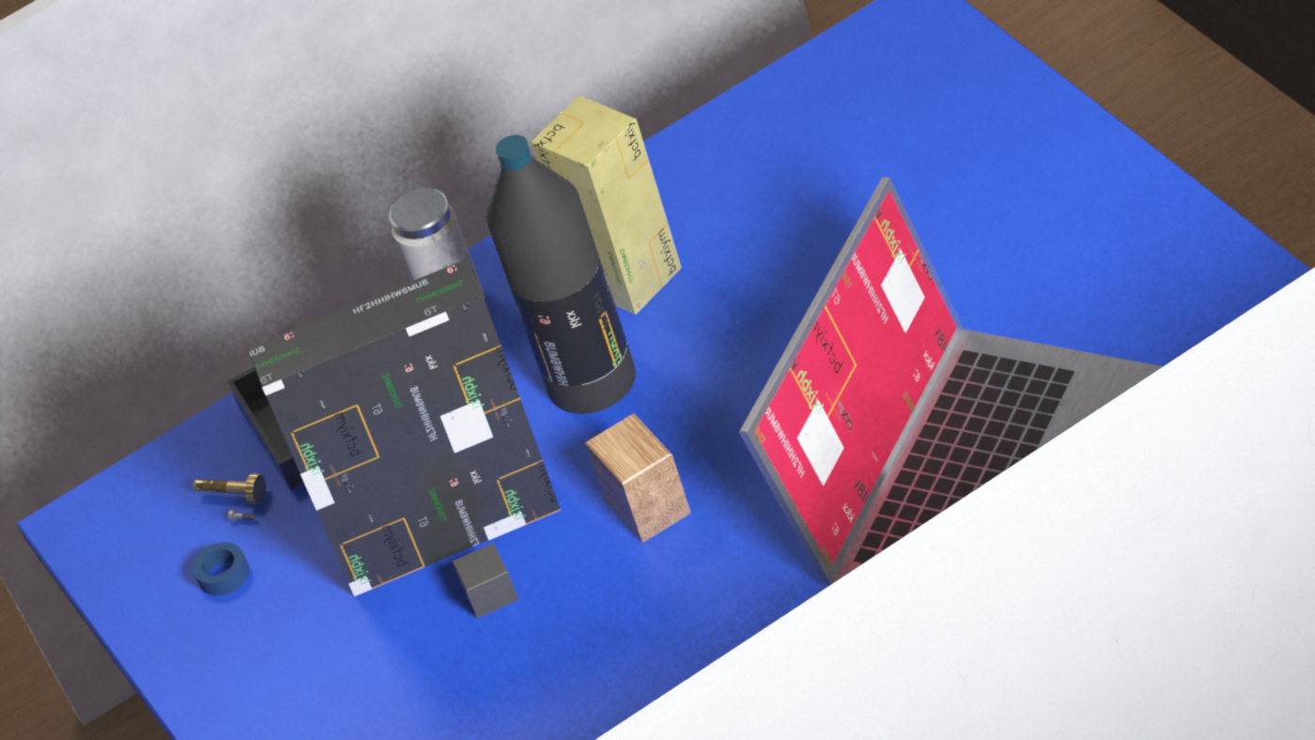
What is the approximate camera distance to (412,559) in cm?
323.9

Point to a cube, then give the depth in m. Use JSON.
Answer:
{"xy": [485, 580], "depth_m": 3.168}

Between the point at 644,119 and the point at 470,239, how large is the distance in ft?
0.812

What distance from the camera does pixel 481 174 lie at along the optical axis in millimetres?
3951

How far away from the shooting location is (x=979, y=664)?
273.2 cm

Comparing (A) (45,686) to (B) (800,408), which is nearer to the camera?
(B) (800,408)

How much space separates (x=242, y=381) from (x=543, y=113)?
66.4 cm

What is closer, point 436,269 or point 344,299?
point 436,269

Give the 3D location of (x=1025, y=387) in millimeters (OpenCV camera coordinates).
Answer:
(337, 16, 3225)

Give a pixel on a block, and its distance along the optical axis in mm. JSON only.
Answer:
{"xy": [638, 477], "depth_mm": 3159}

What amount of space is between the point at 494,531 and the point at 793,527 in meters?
0.321

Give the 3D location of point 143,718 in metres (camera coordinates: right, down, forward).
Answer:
(-0.595, 0.404, 4.069)

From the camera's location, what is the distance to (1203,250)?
331.1 centimetres

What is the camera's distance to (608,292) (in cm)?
327.9

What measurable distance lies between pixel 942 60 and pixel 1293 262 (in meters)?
0.476

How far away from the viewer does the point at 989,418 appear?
3208 millimetres

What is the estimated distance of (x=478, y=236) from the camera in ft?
13.125

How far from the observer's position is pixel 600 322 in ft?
10.741

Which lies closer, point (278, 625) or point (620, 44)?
point (278, 625)
